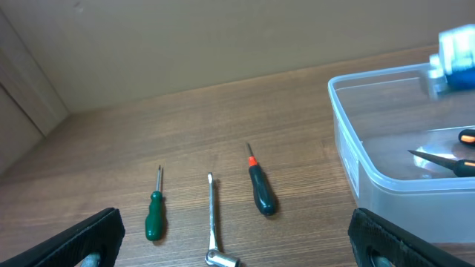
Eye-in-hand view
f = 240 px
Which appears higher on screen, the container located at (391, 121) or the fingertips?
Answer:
the container located at (391, 121)
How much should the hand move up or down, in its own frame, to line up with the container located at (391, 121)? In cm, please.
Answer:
5.5 down
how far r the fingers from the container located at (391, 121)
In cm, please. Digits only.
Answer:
31.6
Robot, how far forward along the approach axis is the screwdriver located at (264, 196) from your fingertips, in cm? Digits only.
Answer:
14.9
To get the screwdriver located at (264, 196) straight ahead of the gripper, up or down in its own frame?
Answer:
down
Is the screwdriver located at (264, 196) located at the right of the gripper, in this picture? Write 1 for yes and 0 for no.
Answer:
1
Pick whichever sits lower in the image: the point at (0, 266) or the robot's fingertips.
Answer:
the point at (0, 266)
